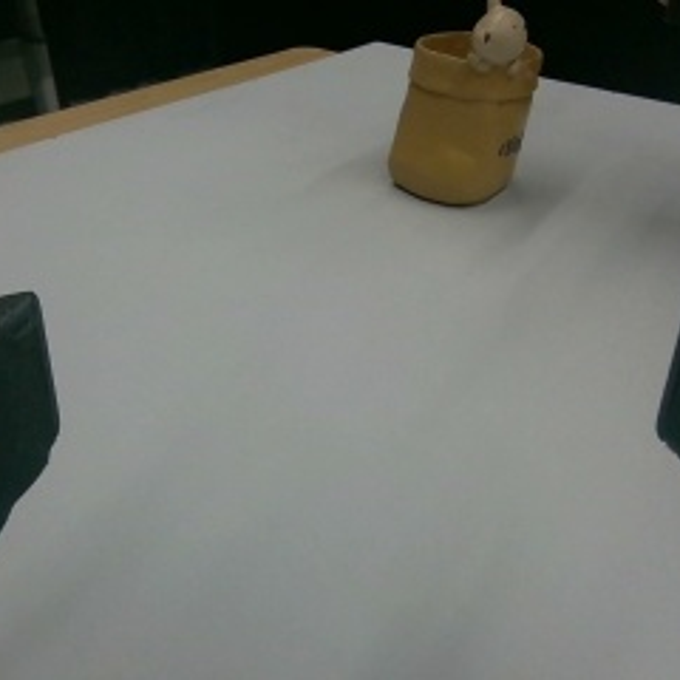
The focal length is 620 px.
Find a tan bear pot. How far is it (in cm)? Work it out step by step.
Location: (466, 106)
Opposite edges: (444, 203), (475, 68)
Apparent span = √((475 - 444)² + (203 - 68)²) = 139 px
True span ≈ 7.3 cm
Depth = focal length × true span / apparent span = 620 × 7.3 / 139 = 32.6 cm
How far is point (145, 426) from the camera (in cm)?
21.4
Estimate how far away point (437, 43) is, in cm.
35.7
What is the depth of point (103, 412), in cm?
21.8
